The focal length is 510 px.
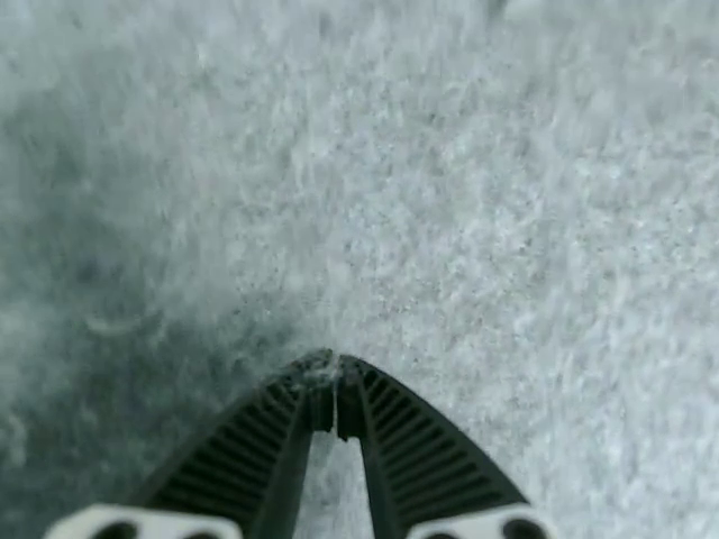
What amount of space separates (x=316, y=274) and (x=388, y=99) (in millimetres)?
56

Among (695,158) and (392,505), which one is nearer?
(392,505)

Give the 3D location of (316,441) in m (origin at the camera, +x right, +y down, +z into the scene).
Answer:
(-0.015, 0.044, 0.131)

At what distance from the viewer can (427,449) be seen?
9.4 cm

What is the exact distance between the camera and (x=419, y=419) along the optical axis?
102 mm

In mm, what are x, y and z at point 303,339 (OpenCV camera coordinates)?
(-19, 19, 137)

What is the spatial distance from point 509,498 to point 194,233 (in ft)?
0.344

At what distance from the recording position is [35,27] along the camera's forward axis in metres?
0.154

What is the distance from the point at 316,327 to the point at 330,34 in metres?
0.088

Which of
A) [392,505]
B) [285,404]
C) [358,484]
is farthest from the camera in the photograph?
[358,484]

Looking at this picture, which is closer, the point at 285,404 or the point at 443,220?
the point at 285,404

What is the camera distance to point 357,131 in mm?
147

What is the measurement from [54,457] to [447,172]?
0.130 metres

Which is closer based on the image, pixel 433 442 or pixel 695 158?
pixel 433 442

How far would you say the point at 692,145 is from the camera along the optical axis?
14.4cm

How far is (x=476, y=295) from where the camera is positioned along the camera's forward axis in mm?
137

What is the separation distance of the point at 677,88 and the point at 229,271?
13.9 cm

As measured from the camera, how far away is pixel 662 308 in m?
0.136

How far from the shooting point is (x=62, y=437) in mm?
133

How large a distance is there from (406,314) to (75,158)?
0.105 meters

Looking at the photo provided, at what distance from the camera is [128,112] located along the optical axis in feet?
0.487

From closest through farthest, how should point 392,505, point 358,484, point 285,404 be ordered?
point 392,505 → point 285,404 → point 358,484

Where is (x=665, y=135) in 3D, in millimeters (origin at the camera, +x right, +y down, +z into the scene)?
(83, -38, 145)
